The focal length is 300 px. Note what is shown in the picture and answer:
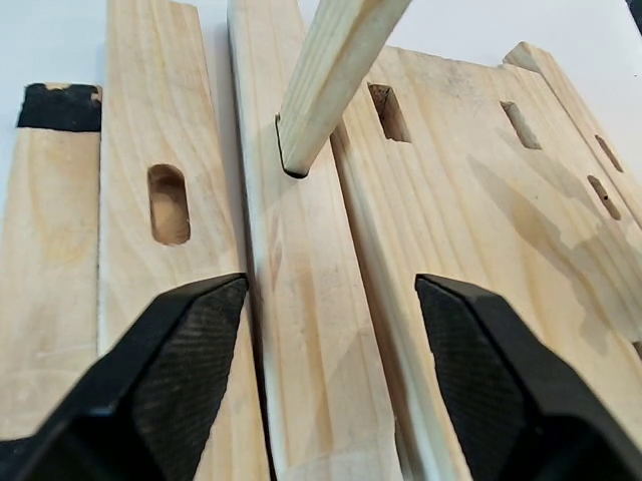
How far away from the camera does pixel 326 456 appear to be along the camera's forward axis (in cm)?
8.3

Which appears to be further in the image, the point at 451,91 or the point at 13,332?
the point at 451,91

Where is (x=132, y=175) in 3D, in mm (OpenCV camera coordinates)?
(-64, -29, 101)

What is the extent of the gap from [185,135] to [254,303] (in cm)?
6.8

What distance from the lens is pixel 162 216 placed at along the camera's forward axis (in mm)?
101

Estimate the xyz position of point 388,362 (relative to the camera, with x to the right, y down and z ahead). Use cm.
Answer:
(2.1, 3.4, 10.2)

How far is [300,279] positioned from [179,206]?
1.92 inches

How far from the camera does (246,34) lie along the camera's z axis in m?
0.142

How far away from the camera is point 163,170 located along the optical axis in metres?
0.107

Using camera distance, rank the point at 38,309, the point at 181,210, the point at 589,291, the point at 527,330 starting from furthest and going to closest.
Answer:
1. the point at 589,291
2. the point at 181,210
3. the point at 38,309
4. the point at 527,330

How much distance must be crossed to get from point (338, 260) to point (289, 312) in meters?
0.026

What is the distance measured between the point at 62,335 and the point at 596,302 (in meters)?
0.204

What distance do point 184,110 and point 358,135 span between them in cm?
7.0

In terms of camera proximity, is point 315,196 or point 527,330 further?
point 315,196

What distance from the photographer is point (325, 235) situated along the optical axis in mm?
109

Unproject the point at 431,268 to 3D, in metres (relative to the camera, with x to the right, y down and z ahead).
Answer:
(0.040, 0.002, 0.115)

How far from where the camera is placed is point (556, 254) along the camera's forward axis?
14.2 centimetres

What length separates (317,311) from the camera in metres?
0.098

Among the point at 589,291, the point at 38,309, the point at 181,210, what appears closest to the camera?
the point at 38,309

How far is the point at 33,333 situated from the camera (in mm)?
81

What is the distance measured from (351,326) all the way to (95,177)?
9.7 cm

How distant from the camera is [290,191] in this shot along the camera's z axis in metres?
0.112
